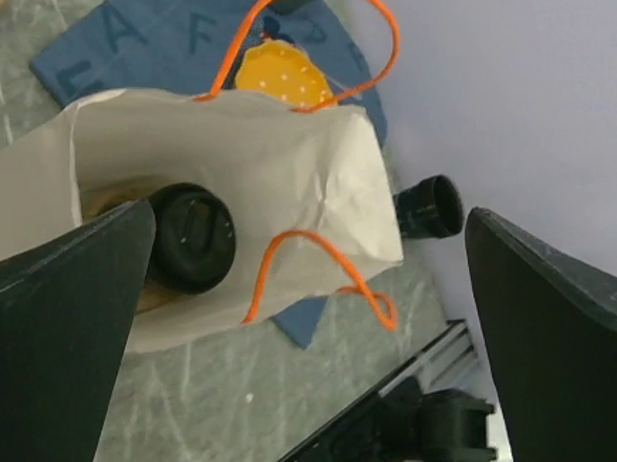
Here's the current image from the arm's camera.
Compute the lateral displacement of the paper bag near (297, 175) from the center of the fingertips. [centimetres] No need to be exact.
The side-to-side move that centers the gripper on the paper bag near (297, 175) is 2 centimetres to the left.
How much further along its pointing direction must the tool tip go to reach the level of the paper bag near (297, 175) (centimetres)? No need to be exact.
In the pointing direction, the distance still to close between the jaws and the paper bag near (297, 175) is 18 centimetres.
